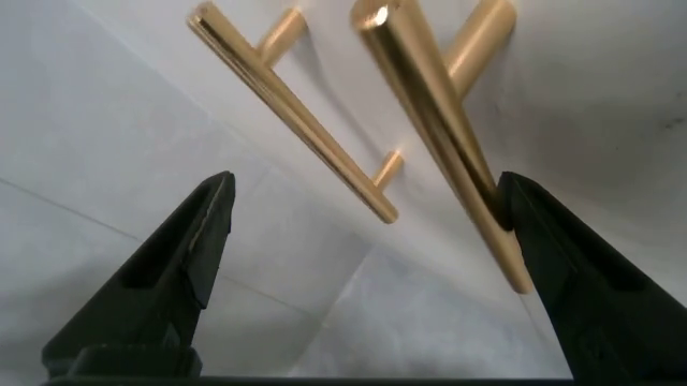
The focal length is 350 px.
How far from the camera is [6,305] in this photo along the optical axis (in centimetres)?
42.5

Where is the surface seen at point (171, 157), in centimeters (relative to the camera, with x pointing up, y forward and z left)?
(4.8, 47.7, 23.8)

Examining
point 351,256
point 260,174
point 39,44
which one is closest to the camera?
point 39,44

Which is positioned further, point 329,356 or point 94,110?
point 329,356

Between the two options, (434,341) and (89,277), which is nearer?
(89,277)

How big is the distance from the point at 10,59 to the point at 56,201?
0.16m

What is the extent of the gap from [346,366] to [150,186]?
584 mm

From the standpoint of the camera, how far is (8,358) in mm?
451

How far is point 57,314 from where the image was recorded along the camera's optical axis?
0.46 m

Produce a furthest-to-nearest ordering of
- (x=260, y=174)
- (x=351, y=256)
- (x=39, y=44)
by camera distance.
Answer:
(x=351, y=256), (x=260, y=174), (x=39, y=44)

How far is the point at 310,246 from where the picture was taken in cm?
68.9

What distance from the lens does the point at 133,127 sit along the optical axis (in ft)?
1.44

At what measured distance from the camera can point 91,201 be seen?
1.441 feet

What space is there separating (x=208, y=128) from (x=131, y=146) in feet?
0.33

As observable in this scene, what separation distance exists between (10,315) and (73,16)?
37.2cm

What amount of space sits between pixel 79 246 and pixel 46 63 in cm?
22.4

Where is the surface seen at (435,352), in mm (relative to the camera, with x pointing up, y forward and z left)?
(-320, 696, -180)

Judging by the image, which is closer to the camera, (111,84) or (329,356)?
(111,84)

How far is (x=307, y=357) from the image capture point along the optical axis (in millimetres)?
816

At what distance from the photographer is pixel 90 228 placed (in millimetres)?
450

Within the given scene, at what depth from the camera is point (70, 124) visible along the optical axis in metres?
0.40

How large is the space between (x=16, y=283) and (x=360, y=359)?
0.62 m

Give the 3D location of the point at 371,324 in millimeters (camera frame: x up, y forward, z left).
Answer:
(-305, 804, -63)
